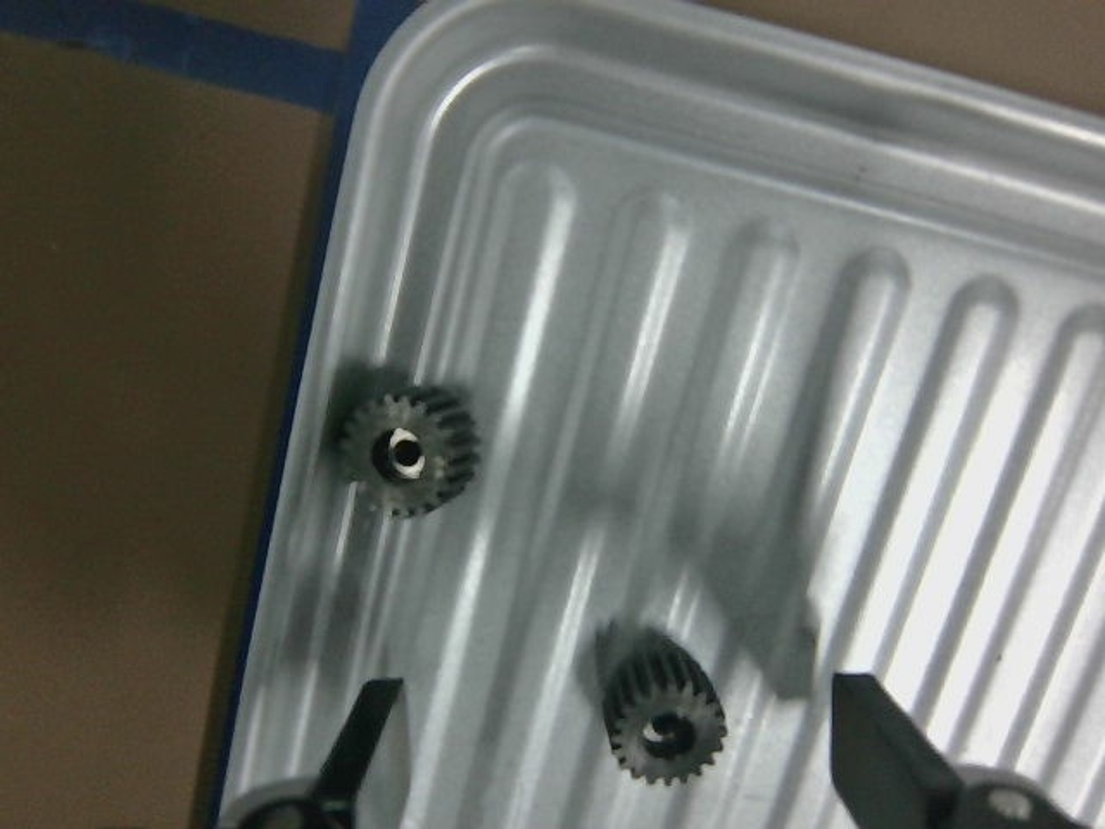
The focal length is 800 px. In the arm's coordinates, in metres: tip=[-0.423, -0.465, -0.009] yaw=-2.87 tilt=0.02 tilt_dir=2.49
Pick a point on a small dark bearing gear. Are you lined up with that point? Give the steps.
Small dark bearing gear: pixel (408, 444)
Where the gripper would land: (615, 703)
Offset right in the image ≈ -0.036 m
Offset up in the image ≈ 0.057 m
Image right, in the arm's axes = (cos(yaw), sin(yaw)) = (cos(-2.87), sin(-2.87)) = (-0.963, -0.268)
Image up, in the arm's axes = (-sin(yaw), cos(yaw)) = (0.268, -0.963)
Move = offset right × image right + offset up × image up = -0.036 × (-0.963, -0.268) + 0.057 × (0.268, -0.963) = (0.050, -0.045) m
Goal = tip + move = (-0.423, -0.465) + (0.050, -0.045) = (-0.373, -0.510) m
Distance to move = √(0.050² + (-0.045)²) = 0.067 m
Lined up (within 0.02 m)? 0.067 ≥ 0.02, so no
